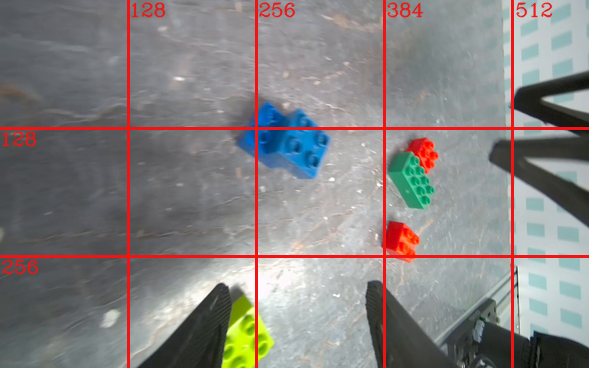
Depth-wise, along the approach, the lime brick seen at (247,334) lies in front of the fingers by 11 millimetres.
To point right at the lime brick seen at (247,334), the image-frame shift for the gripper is down.
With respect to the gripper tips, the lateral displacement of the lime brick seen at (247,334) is 30 millimetres to the left.
